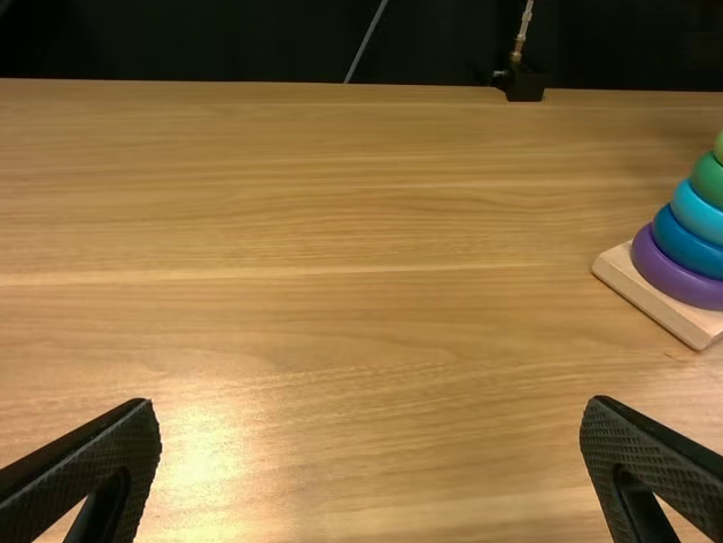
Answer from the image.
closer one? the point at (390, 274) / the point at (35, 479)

The point at (35, 479) is nearer.

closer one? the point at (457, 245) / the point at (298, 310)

The point at (298, 310) is nearer.

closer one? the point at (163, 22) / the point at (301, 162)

The point at (301, 162) is nearer.

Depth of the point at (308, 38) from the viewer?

It's roughly 23.3 inches from the lens.

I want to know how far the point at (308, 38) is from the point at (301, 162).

Just about 10.5 inches.

